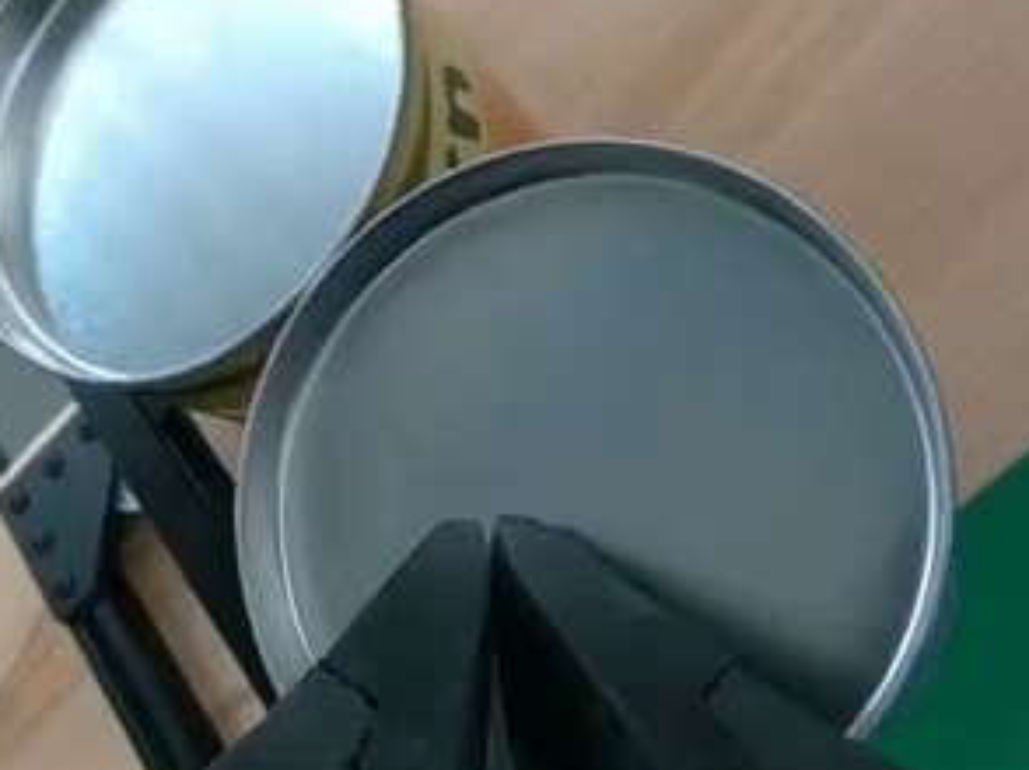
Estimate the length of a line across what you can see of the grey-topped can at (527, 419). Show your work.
Physical size ~ 6.6 cm
Edges: (257, 398), (948, 453)
Size in pixels = sqrt((948 - 257)**2 + (453 - 398)**2) = 693 px
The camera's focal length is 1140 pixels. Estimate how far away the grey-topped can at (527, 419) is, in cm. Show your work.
Depth = focal length * physical size / size in pixels = 1140 * 6.6 / 693 = 10.9 cm
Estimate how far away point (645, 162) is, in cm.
11.1
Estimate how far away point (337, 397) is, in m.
0.119
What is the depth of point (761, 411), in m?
0.104
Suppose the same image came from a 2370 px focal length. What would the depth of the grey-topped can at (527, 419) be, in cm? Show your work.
Depth = focal length * physical size / size in pixels = 2370 * 6.6 / 693 = 22.6 cm
